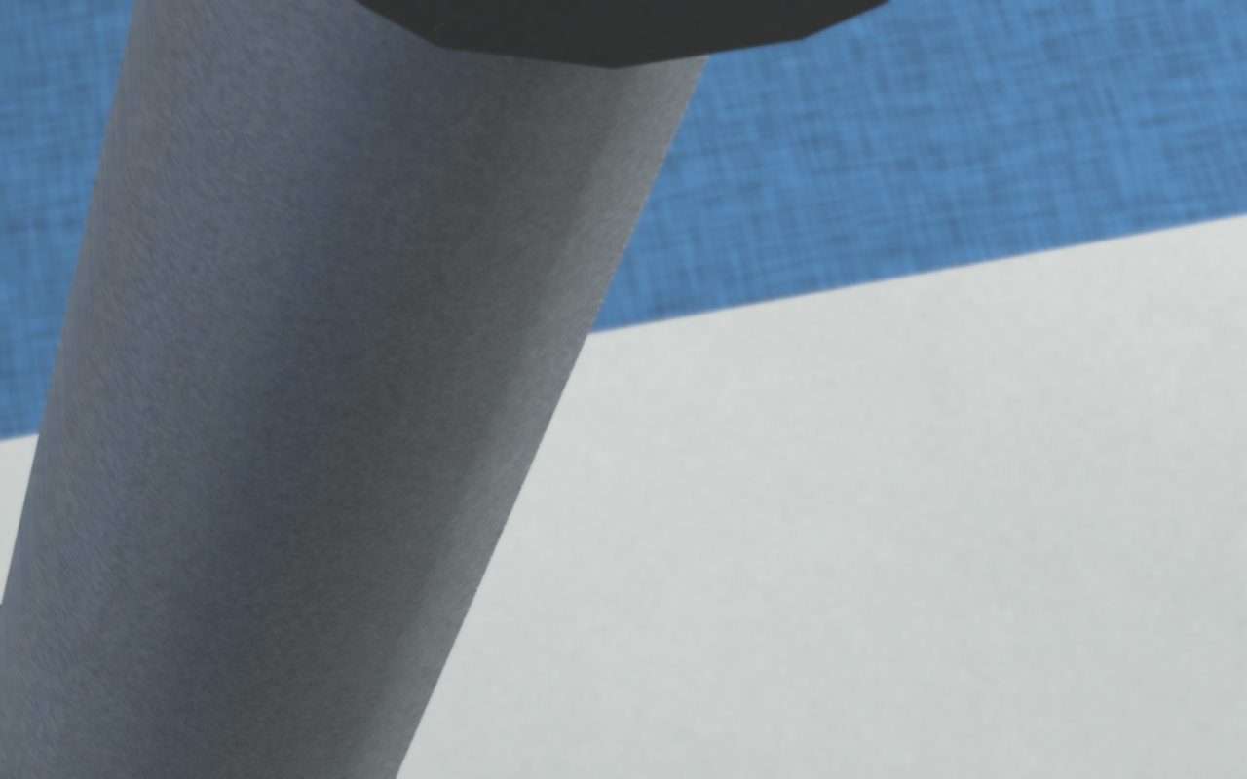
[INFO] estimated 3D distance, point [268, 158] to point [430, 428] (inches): 2.2
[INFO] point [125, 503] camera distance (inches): 20.3
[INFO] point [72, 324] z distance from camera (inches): 20.5
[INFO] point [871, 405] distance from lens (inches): 35.9
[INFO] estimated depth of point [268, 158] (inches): 17.5
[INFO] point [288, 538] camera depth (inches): 19.9
